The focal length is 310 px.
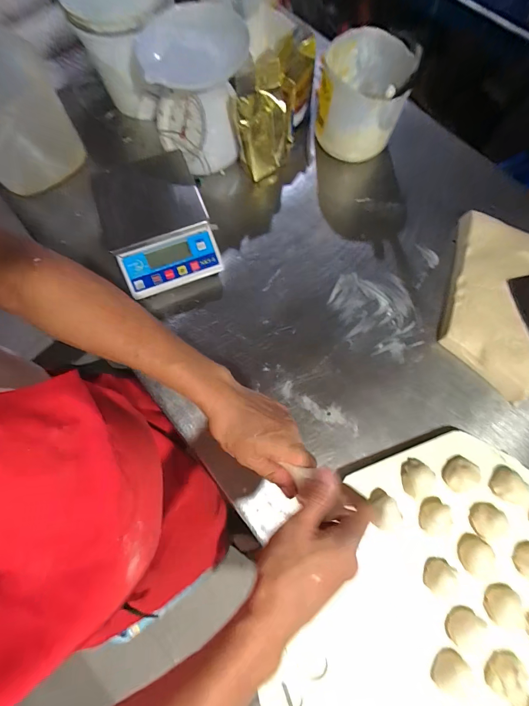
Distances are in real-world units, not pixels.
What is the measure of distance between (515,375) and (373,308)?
25.7 cm

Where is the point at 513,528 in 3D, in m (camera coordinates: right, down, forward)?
(0.373, 0.263, 0.471)

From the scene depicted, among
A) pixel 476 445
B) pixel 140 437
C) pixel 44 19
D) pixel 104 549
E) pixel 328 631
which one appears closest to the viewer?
pixel 104 549

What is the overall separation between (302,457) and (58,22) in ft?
6.427

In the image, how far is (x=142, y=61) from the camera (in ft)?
1.893

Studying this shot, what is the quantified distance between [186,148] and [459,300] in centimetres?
60.2

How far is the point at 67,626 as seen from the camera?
217 mm

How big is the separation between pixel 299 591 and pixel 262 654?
1.99 inches

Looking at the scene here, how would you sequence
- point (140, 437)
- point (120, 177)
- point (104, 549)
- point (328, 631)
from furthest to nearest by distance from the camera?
point (120, 177) > point (328, 631) > point (140, 437) > point (104, 549)

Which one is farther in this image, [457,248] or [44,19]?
[44,19]

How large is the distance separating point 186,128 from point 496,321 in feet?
2.247

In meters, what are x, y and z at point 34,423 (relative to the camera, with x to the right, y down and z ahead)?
(-0.178, 0.054, 0.242)

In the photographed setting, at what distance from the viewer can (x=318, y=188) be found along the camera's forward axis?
0.686 metres

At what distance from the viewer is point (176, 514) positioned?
559 millimetres

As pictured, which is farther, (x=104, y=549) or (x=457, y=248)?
(x=457, y=248)

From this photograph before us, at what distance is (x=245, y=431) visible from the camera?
33.4cm

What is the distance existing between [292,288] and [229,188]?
0.876 feet

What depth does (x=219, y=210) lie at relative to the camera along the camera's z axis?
2.191 feet

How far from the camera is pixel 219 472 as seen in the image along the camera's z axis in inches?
20.11

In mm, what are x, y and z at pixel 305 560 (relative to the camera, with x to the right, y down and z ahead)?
(36, 180, 274)

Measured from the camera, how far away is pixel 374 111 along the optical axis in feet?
1.851

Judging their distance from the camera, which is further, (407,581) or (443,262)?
(443,262)

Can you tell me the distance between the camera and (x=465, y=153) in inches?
27.53
